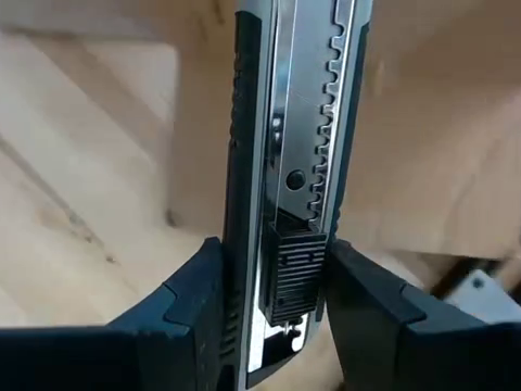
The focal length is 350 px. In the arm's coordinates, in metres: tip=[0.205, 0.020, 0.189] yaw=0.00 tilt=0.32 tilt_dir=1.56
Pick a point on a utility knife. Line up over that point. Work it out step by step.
Utility knife: at (292, 163)
Spot straight below the gripper: (279, 254)
Error right in the picture ≈ 0.000 m
Error up in the picture ≈ 0.027 m
Picture right, in the arm's axes = (cos(yaw), sin(yaw)) = (cos(0.00), sin(0.00)) = (1.000, 0.000)
Picture up, in the arm's axes = (-sin(yaw), cos(yaw)) = (0.000, 1.000)
Move = error right × picture right + error up × picture up = 0.000 × (1.000, 0.000) + 0.027 × (0.000, 1.000) = (0.000, 0.027) m
New position = tip + move = (0.205, 0.020) + (0.000, 0.027) = (0.205, 0.047) m
Distance to move = √(0.000² + 0.027²) = 0.027 m
Lined up before the move (within 0.02 m)? 0.027 ≥ 0.02, so no
